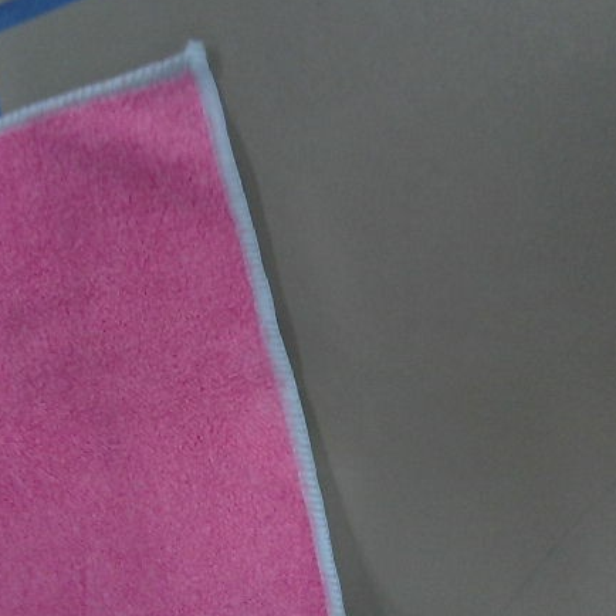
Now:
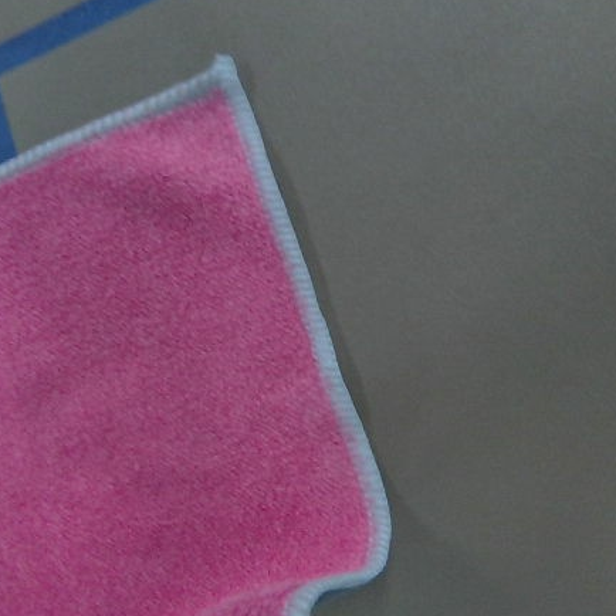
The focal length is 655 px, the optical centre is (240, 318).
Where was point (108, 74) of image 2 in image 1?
[90, 47]
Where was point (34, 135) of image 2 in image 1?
[20, 96]
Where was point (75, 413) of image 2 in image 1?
[42, 347]
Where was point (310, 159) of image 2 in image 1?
[261, 139]
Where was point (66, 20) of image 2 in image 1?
out of view
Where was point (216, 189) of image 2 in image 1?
[179, 159]
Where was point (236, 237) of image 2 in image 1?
[192, 202]
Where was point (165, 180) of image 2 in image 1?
[134, 147]
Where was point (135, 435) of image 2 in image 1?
[93, 369]
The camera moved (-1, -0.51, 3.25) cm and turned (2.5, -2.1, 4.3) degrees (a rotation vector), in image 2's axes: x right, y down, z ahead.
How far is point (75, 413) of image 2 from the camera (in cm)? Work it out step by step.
In image 1: (42, 347)
Lens distortion: small
Corrected for the turn = (42, 347) rotated by (-2.5, 2.1, -4.3) degrees = (71, 389)
Disparity in y = 389 - 413 = -24 px
Pixels from centre = 389 - 318 = 71 px
Depth = (focal length * move down - pixels from centre * move ahead) / disparity = (655 * (-0.51) - 71 * 3.25) / (-24) = (-334.05 - 230.75) / (-24) = -564.8 / (-24) = 23.5 cm
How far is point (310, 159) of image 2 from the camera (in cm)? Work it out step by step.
In image 1: (261, 139)
Lens distortion: small
Corrected for the turn = (261, 139) rotated by (-2.5, 2.1, -4.3) degrees = (272, 167)
Disparity in x = 272 - 310 = -38 px
Pixels from centre = 272 - 240 = 32 px
Depth = (focal length * move right - pixels from centre * move ahead) / disparity = (655 * (-1) - 32 * 3.25) / (-38) = (-655 - 104) / (-38) = -759 / (-38) = 20.0 cm
